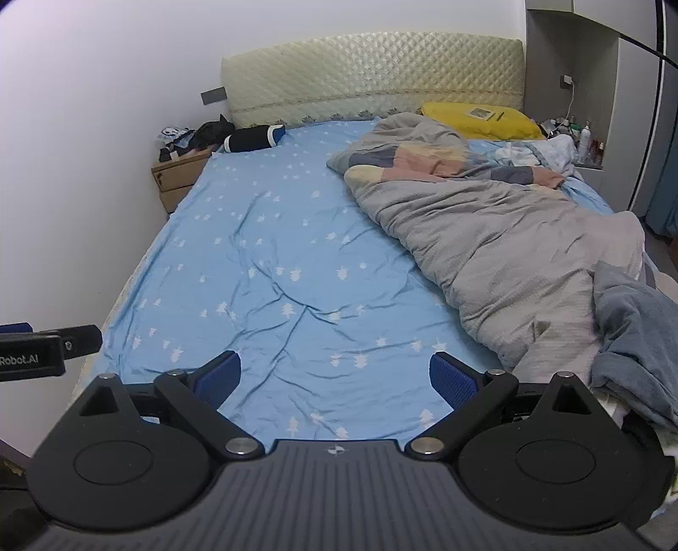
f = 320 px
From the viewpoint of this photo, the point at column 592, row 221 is 533 millimeters away.
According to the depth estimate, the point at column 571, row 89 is 1193 millimeters from the camera.
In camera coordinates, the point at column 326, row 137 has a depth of 1375 millimeters.
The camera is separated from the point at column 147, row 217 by 1516 millimeters.
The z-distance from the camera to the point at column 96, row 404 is 65 millimeters.
